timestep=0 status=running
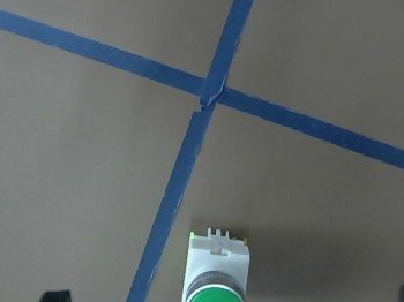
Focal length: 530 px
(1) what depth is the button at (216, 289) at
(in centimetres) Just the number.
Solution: 24
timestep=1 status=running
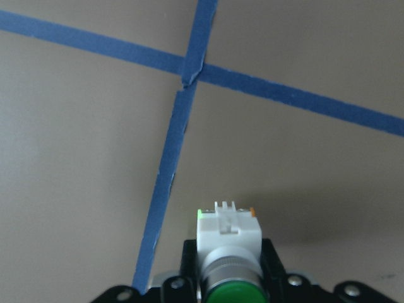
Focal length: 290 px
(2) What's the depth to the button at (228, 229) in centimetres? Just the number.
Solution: 14
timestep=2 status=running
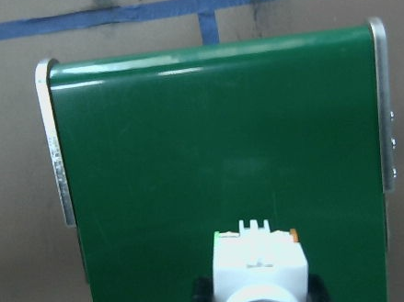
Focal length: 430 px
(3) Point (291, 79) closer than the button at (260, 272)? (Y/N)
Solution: N.
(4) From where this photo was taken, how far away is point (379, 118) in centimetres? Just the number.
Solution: 19
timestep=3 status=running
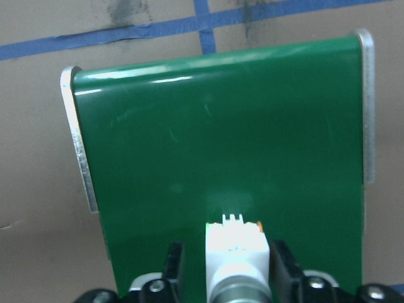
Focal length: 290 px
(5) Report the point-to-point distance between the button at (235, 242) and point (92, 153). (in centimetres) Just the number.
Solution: 9
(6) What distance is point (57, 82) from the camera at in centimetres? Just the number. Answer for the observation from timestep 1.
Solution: 16
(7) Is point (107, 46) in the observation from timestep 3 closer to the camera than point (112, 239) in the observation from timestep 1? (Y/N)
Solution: N.
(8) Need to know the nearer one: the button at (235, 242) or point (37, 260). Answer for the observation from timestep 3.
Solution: button at (235, 242)
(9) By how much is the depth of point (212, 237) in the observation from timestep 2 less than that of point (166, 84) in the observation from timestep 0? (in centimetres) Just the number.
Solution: 7
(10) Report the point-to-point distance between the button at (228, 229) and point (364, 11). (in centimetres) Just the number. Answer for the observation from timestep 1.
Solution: 13
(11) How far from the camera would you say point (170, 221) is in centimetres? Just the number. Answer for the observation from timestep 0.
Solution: 30
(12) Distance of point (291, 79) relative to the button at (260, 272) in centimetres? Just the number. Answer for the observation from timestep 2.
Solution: 9
